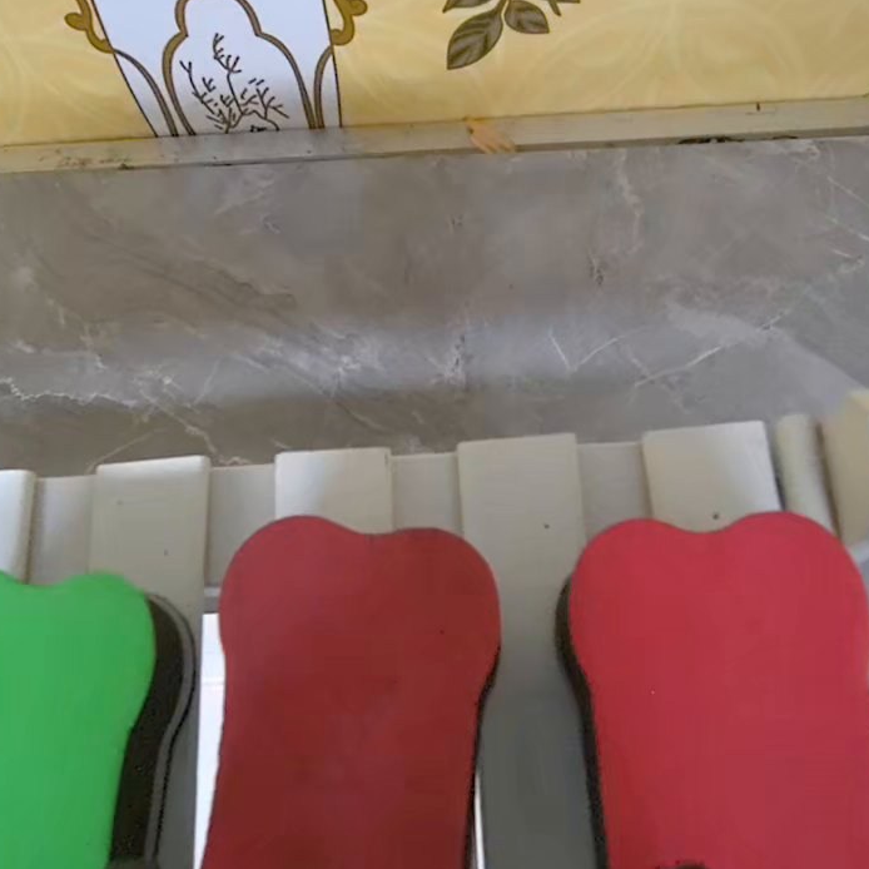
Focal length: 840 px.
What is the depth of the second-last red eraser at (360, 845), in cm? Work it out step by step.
Actual size ≈ 3.5 cm
Edges: (207, 831), (477, 857)
Size in the image = √((477 - 207)² + (857 - 831)²) = 271 px
Distance = focal length · actual size / size in the image = 840 · 3.5 / 271 = 10.8 cm
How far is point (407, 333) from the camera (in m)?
0.469
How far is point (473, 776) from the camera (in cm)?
11.7
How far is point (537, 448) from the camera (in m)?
0.143
